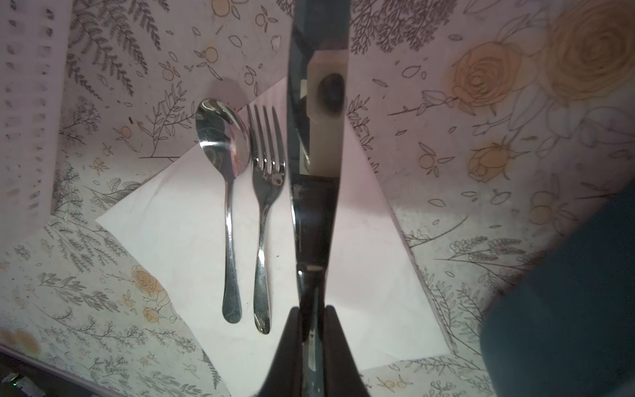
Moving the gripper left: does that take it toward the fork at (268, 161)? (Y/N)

Y

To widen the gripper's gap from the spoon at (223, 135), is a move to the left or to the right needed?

right

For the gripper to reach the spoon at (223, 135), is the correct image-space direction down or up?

up

